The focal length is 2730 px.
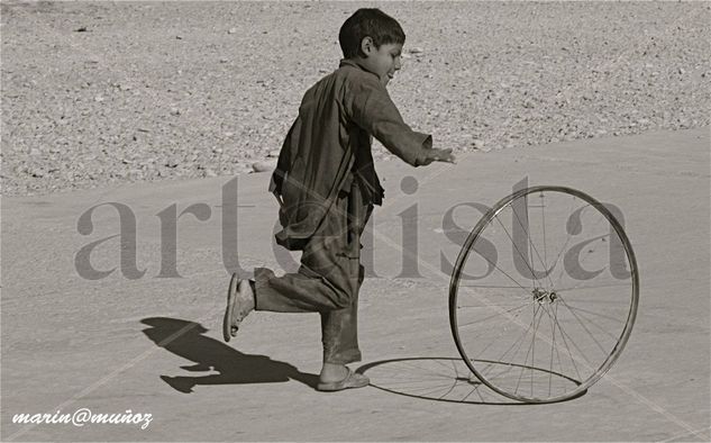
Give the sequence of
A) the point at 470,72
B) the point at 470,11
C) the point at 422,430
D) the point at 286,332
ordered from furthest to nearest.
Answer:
the point at 470,11
the point at 470,72
the point at 286,332
the point at 422,430

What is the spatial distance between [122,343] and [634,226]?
13.8 feet

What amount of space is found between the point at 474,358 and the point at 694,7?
21326mm

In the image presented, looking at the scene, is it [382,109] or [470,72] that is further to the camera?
[470,72]

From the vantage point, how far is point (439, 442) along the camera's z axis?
29.1 ft

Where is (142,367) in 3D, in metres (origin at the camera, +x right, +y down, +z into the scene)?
(-0.84, 0.58, 10.82)

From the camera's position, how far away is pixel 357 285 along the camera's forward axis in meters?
10.1

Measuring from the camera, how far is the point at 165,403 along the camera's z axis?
9895mm

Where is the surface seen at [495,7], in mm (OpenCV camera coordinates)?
(1682, -2563, 32749)

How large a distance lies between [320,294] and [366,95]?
818 millimetres

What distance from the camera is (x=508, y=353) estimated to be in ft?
35.7

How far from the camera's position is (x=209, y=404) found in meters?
9.84

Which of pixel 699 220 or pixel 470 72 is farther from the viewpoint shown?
pixel 470 72

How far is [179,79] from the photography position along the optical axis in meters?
26.5

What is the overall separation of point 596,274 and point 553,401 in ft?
12.2

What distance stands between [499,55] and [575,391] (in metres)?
17.8

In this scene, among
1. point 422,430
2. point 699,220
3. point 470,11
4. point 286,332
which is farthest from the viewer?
point 470,11

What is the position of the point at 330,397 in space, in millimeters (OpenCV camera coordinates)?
(-90, 642, 9984)

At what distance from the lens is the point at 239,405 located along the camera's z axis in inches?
385

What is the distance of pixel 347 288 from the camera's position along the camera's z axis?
998 centimetres

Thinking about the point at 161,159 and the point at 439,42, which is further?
the point at 439,42

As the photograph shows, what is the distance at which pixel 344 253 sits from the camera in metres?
9.98

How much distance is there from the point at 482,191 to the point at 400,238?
188 centimetres
